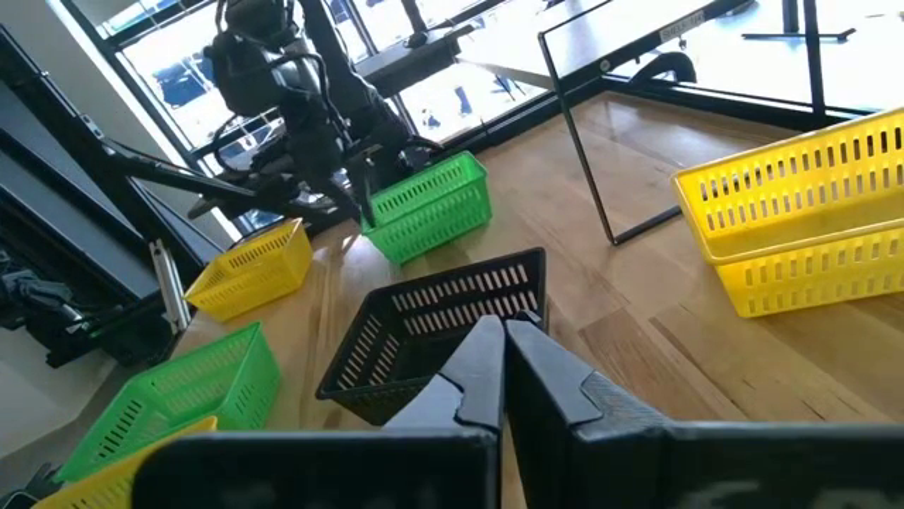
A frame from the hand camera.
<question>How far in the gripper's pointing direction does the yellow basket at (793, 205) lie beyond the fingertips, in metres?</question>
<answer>0.216 m along the approach axis.</answer>
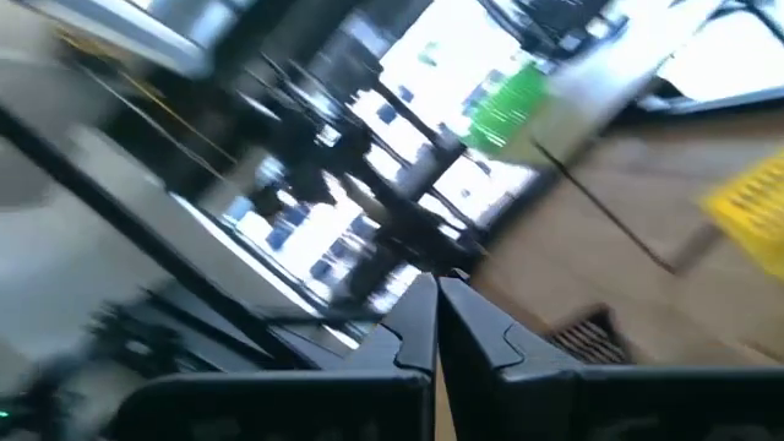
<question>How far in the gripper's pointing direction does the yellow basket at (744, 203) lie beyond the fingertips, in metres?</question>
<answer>0.190 m along the approach axis.</answer>
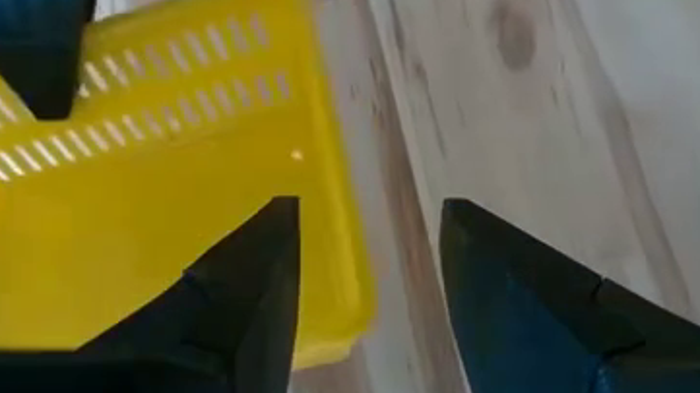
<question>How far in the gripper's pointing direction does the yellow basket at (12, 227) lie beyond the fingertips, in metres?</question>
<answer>0.117 m along the approach axis.</answer>
